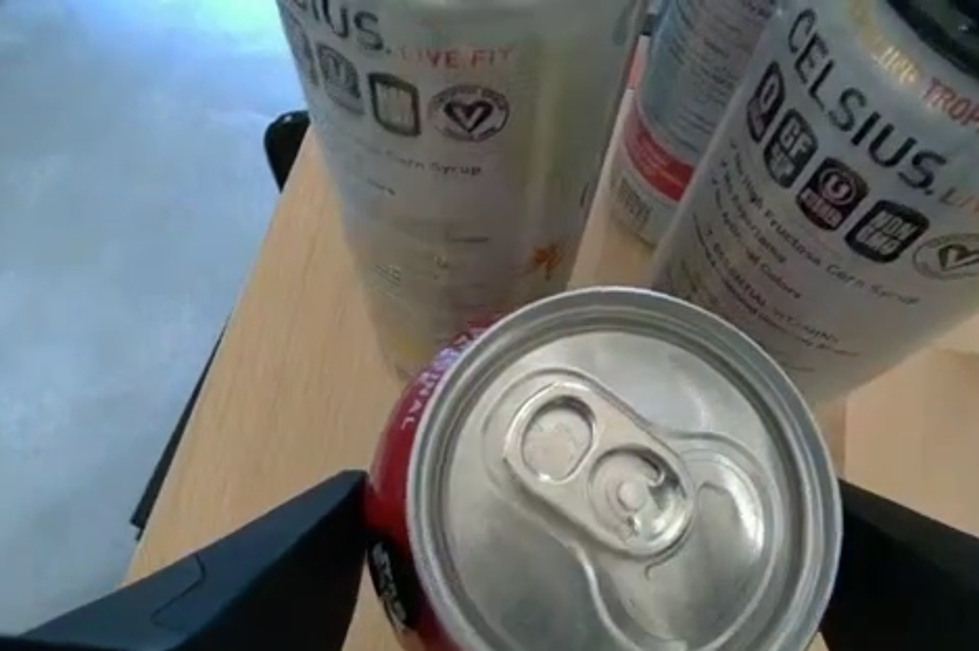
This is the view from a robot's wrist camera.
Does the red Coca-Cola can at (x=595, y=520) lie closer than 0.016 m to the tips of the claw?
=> no
